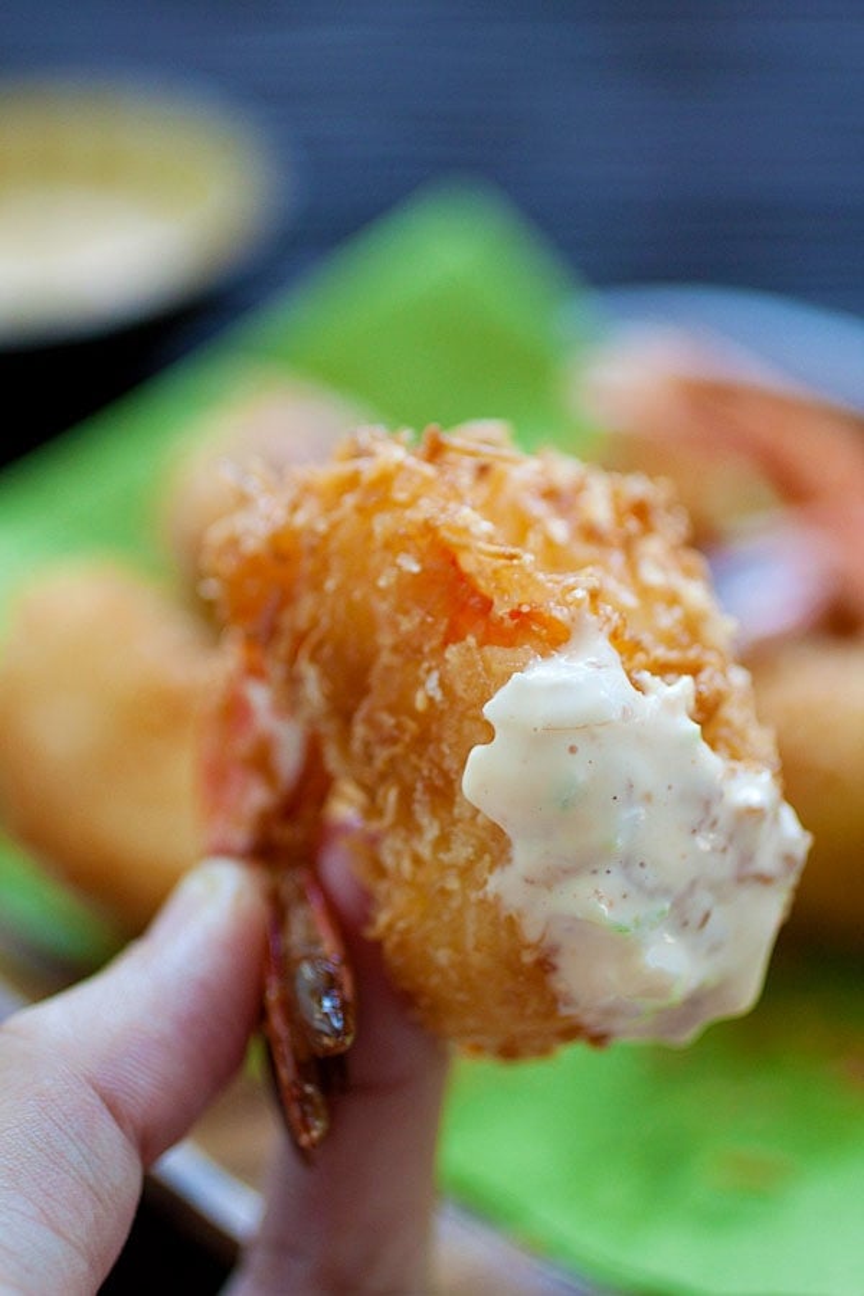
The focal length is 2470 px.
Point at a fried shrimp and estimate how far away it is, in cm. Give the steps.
Position in the image: (514, 736)
Endpoints: (329, 464), (704, 1021)
Size in the image = sqrt((704 - 329)^2 + (1021 - 464)^2) = 671 px
True size ≈ 6.3 cm
Distance = focal length * true size / size in the image = 2470 * 6.3 / 671 = 23.2 cm
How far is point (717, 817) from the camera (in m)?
0.225
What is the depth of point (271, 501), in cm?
25.2
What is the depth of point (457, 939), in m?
0.233
